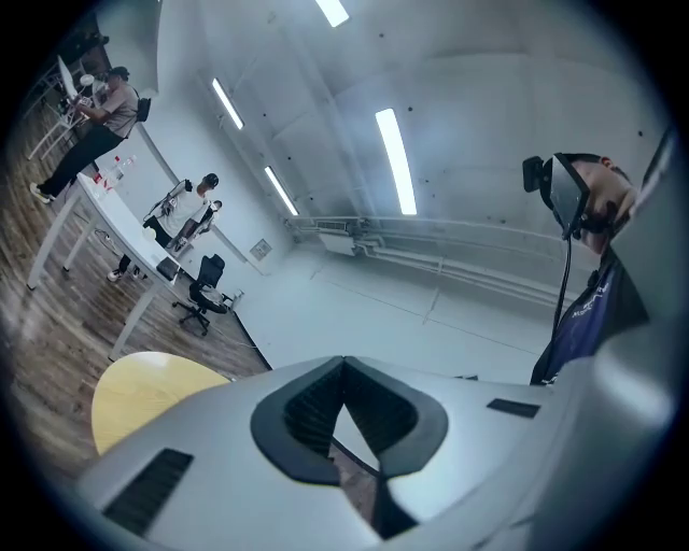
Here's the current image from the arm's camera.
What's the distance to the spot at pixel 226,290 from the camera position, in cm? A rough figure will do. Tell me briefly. Looking through the camera, the spot at pixel 226,290 is about 441 cm away.
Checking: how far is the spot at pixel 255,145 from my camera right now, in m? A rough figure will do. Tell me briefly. The estimated depth of the spot at pixel 255,145 from the camera is 3.34 m.
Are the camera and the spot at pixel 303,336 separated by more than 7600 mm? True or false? false
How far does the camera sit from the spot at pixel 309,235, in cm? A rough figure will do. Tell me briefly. The estimated depth of the spot at pixel 309,235 from the camera is 524 cm.
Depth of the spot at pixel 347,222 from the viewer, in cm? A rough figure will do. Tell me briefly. Along the camera's viewing axis, the spot at pixel 347,222 is 345 cm out.
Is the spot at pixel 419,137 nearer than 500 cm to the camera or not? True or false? true
